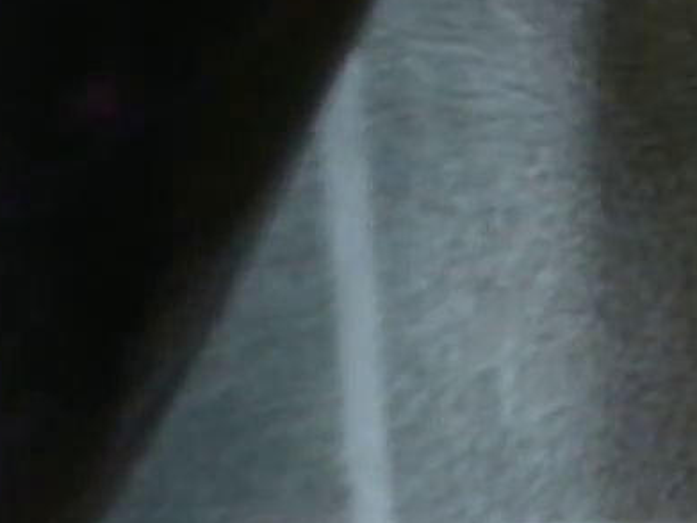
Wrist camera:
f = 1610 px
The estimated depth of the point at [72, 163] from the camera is 90 mm.
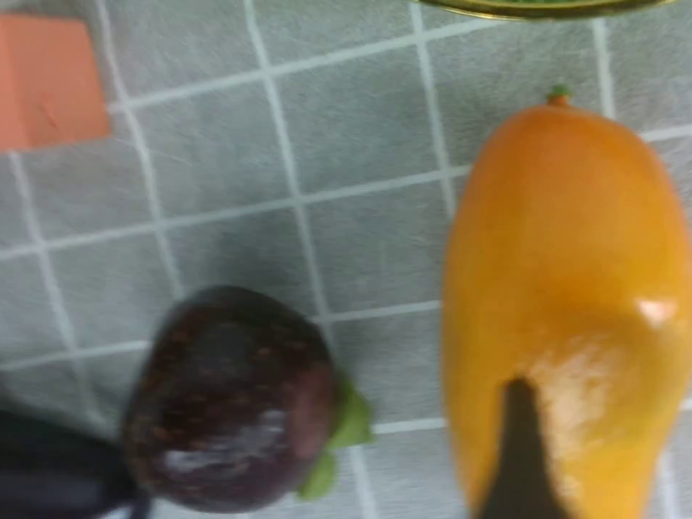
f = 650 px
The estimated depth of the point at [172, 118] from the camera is 215 mm.
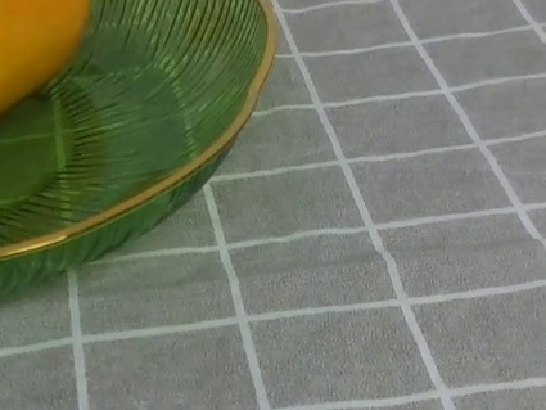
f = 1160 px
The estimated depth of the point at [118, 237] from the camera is 338 mm.
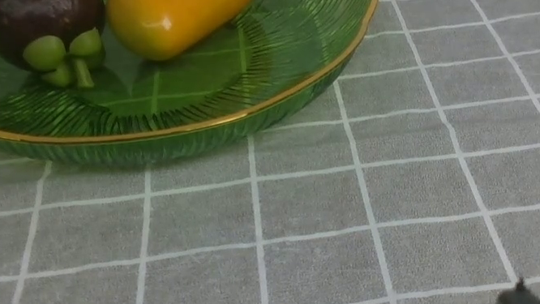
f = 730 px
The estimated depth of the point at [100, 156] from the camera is 324 mm.
